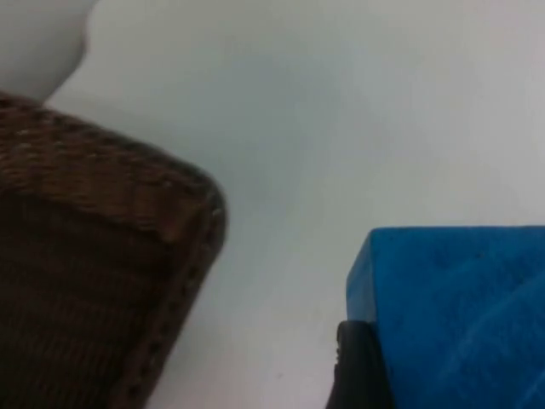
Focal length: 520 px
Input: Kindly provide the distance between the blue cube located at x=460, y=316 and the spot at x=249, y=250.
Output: 26.1 centimeters
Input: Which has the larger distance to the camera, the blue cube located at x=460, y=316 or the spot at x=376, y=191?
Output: The spot at x=376, y=191
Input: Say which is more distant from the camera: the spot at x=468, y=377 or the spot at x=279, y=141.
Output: The spot at x=279, y=141
